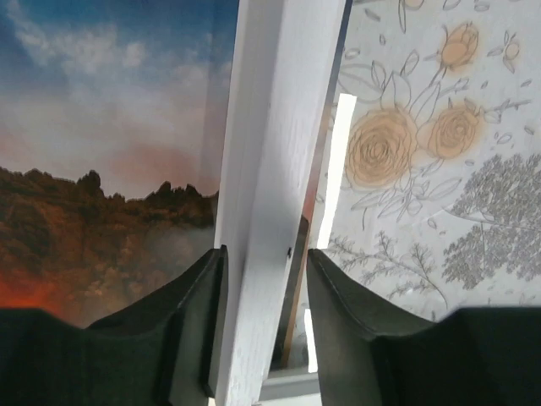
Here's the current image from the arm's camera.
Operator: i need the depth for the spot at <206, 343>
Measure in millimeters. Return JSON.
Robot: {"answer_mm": 97}
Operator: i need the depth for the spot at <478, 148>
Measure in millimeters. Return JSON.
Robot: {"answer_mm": 187}
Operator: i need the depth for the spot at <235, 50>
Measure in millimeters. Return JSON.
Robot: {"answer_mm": 135}
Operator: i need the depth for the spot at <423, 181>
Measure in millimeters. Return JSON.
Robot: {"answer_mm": 187}
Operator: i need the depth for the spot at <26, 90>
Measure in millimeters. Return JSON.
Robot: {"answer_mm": 123}
